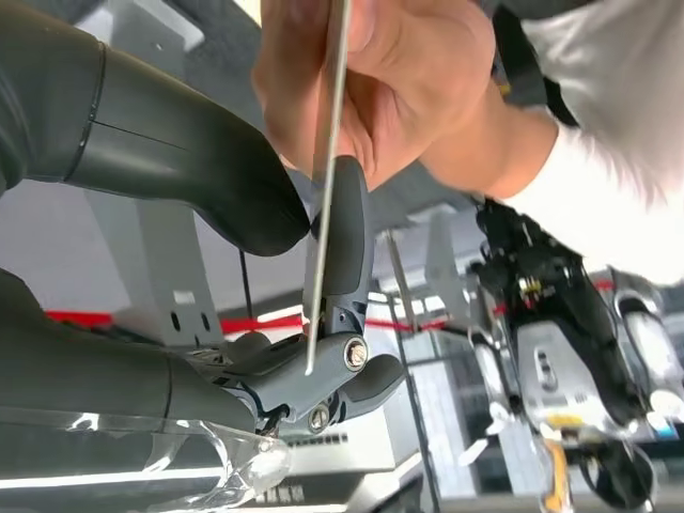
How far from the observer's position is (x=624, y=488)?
157.8cm

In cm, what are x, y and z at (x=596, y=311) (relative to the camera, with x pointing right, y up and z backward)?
(85.0, -18.6, -160.8)

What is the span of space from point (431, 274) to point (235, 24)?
255.0 cm

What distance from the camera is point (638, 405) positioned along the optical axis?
1.514m

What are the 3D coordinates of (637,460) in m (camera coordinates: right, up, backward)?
(0.970, -0.673, -1.582)

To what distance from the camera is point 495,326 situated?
1.876m

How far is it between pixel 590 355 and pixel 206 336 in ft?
4.078

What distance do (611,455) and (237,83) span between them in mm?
1853

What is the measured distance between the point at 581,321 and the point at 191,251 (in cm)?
129.2

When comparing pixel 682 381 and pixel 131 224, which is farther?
pixel 682 381

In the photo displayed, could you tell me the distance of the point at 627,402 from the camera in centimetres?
152.4

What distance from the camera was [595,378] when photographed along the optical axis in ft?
5.073

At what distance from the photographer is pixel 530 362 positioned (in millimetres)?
1686

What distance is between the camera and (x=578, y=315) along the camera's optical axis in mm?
1616

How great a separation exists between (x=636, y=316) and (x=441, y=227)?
7.417ft

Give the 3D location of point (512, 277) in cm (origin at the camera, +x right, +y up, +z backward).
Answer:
(62.5, -7.8, -175.5)

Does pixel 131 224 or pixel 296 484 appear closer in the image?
pixel 131 224

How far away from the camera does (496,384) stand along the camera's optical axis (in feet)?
6.109

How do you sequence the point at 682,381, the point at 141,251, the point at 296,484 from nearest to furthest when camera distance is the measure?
the point at 141,251 < the point at 682,381 < the point at 296,484

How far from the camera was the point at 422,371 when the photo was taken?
644.6cm

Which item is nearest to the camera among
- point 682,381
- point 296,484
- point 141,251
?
point 141,251

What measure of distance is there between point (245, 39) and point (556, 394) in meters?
1.580

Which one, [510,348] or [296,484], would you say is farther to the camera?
[296,484]
